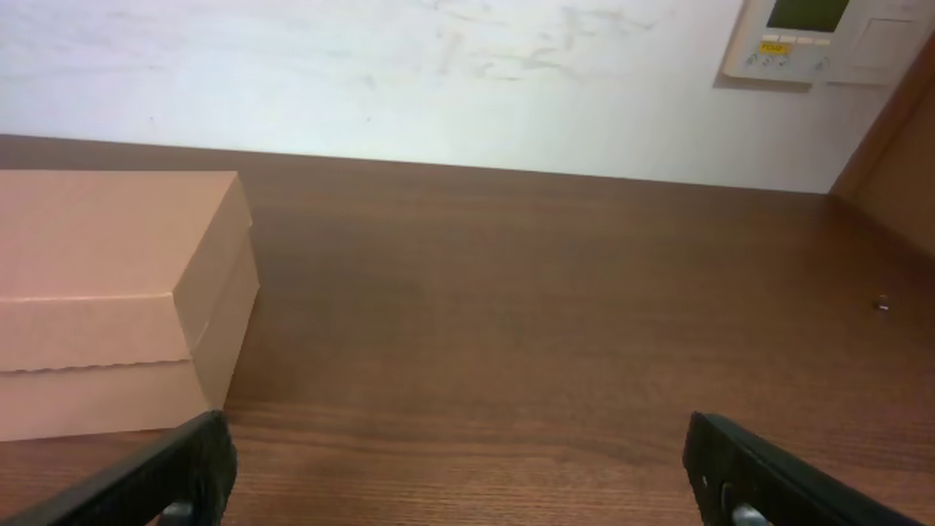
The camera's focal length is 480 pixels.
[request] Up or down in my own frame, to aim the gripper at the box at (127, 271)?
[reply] down
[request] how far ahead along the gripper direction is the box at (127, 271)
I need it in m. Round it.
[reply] 0.13
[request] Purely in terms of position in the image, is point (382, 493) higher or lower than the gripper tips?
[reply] lower
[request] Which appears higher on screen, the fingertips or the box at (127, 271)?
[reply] the box at (127, 271)
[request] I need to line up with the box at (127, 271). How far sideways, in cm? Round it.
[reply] 16 to the left
